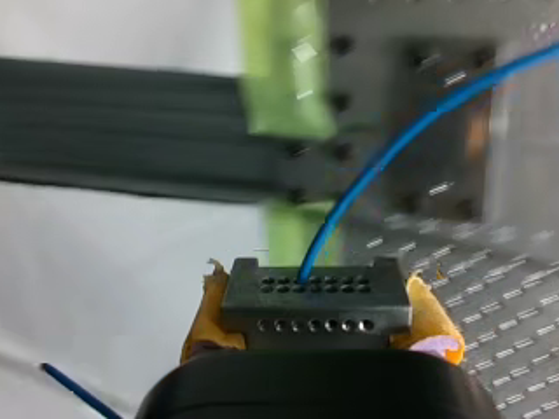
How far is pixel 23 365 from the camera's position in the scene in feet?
1.570

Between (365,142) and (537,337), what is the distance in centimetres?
15.2

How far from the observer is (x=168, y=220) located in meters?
0.369

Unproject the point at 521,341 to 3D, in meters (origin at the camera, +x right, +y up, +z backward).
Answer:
(0.143, -0.078, -0.304)

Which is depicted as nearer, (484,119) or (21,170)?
(484,119)

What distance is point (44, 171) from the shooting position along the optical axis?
40.0 centimetres

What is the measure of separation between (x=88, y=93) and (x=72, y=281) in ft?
0.497

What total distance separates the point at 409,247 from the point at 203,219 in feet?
0.453

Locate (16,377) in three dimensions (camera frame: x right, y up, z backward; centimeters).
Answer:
(-23.8, -15.3, -48.8)

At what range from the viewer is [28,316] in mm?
455

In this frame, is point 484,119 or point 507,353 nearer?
point 484,119

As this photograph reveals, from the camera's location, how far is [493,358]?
12.33 inches

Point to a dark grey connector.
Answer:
[315,288]

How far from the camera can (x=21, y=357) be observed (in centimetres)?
47.5

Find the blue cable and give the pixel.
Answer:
[371,164]

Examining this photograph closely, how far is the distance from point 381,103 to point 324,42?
4.6cm

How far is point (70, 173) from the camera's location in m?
0.391

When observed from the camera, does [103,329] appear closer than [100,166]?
No

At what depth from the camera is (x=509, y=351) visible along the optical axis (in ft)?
1.011
